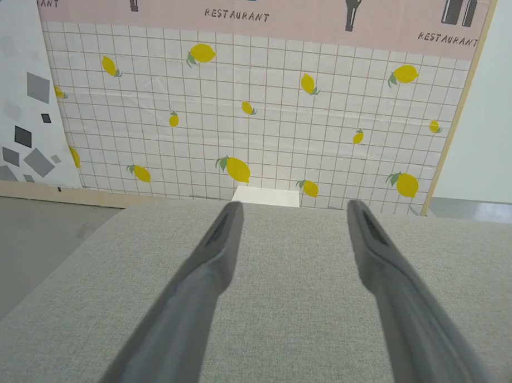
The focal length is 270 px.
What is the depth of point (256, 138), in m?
0.888
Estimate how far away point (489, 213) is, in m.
1.182
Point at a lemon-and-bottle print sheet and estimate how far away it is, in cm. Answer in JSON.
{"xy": [266, 93], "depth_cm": 82.3}
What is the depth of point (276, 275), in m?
0.296
